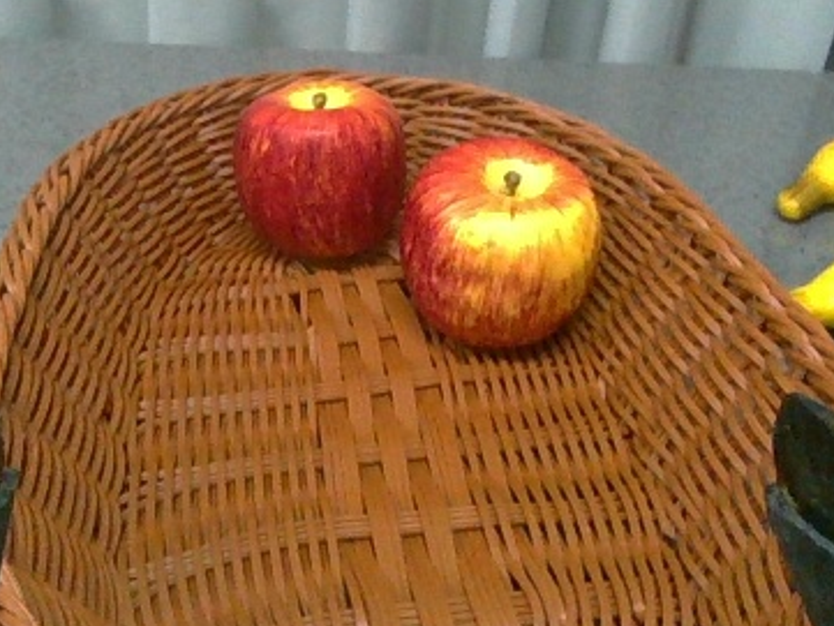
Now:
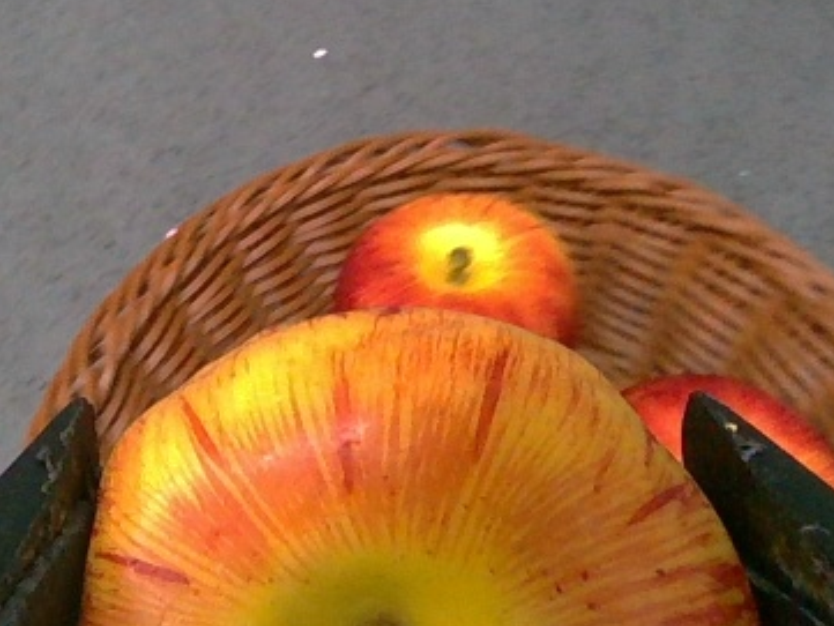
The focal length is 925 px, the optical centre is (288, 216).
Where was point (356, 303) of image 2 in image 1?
[252, 129]
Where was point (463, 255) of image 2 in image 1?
[321, 96]
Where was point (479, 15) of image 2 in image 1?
hidden
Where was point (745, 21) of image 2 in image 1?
[507, 81]
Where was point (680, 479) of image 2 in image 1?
on the gripper
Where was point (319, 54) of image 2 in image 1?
hidden
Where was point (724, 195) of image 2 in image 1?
hidden
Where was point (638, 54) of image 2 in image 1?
hidden
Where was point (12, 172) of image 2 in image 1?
out of view
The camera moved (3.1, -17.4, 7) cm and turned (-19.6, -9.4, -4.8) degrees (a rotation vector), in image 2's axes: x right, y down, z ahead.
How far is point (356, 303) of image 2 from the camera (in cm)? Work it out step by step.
Match in image 1: (252, 129)
Lens distortion: small
Without the rotation = (252, 129) rotated by (19.6, 9.4, 4.8) degrees = (432, -214)
Parallax in y = -214 - 303 = -517 px
Pixels from centre = -214 - 216 = -430 px
Depth = (focal length * move down - pixels from centre * move ahead) / parallax = (925 * (-17.4) - (-430) * 7) / (-517) = (-16095 - (-3010)) / (-517) = -13085 / (-517) = 25.3 cm
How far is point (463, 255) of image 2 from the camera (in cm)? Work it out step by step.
Match in image 1: (321, 96)
Lens distortion: small
Without the rotation = (321, 96) rotated by (19.6, 9.4, 4.8) degrees = (515, -252)
Parallax in y = -252 - 255 = -507 px
Pixels from centre = -252 - 216 = -468 px
Depth = (focal length * move down - pixels from centre * move ahead) / parallax = (925 * (-17.4) - (-468) * 7) / (-507) = (-16095 - (-3276)) / (-507) = -12819 / (-507) = 25.3 cm
